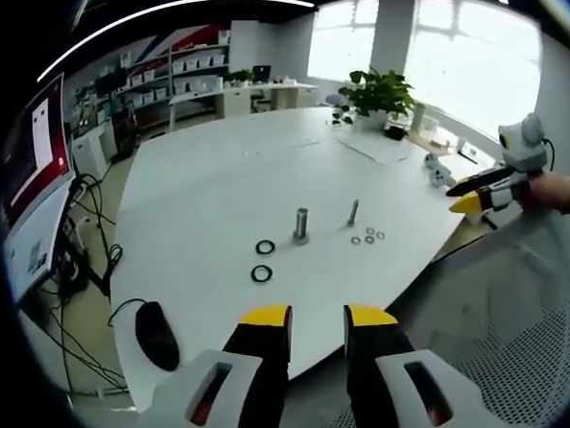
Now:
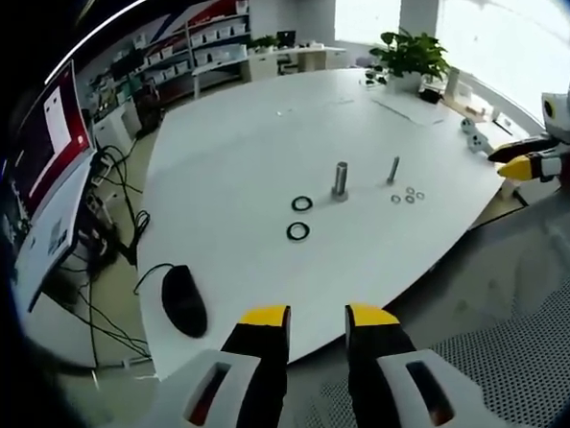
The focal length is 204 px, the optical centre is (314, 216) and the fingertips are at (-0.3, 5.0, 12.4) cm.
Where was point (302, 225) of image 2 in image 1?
[265, 268]
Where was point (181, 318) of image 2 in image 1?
[155, 352]
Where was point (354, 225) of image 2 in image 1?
[315, 267]
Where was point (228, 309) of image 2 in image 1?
[198, 345]
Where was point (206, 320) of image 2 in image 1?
[179, 355]
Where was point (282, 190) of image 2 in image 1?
[247, 233]
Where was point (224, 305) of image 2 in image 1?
[194, 342]
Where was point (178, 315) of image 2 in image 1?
[152, 349]
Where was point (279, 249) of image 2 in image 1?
[243, 290]
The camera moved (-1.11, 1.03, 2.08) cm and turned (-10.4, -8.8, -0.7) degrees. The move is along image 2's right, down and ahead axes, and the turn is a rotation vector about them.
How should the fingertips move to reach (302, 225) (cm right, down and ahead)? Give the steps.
In image 1: (265, 268)
Lens distortion: small
Corrected for the turn = (265, 268) rotated by (10.4, 8.8, 0.7) degrees = (298, 229)
Disparity in x = 298 − 302 = -4 px, too small to triangulate
Depth by eye ≈ 31.9 cm
Right of the camera = (x − centre x) × depth / focal length = (302 − 314) × 31.9 / 204 = -1.9 cm
Down from the camera = (y − centre y) × depth / focal length = (225 − 216) × 31.9 / 204 = 1.4 cm
Offset = (right, down, depth) − fingertips = (-1.9, 1.4, 31.9) − (-0.3, 5.0, 12.4) = (-1.6, -3.6, 19.5) cm
Is that point where the fingertips would close? no
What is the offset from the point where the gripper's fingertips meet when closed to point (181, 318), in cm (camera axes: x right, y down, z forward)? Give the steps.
In image 1: (155, 352)
Lens distortion: too large to triangulate
Depth by eye ≈ 20.1 cm
Right of the camera ≈ -17.6 cm
Down from the camera ≈ 13.5 cm
Offset = (right, down, depth) − fingertips = (-17.6, 13.5, 20.1) − (-0.3, 5.0, 12.4) = (-17.3, 8.5, 7.7) cm
Is that point where the fingertips would close? no
